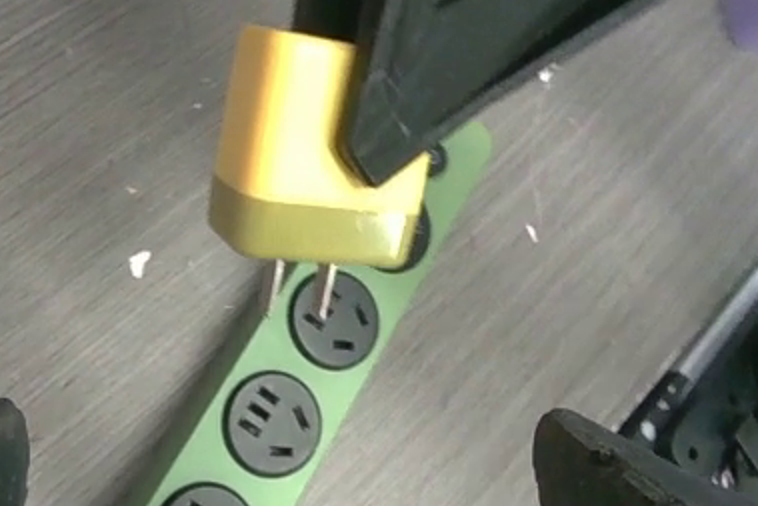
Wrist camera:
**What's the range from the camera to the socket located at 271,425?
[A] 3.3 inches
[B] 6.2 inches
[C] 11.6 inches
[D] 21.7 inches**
[C]

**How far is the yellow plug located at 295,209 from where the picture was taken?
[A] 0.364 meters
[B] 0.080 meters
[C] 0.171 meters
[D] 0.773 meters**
[C]

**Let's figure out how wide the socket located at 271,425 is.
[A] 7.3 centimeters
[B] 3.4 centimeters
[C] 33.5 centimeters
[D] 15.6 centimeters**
[B]

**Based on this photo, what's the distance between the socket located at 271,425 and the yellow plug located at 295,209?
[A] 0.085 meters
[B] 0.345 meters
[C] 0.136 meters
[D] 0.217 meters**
[C]

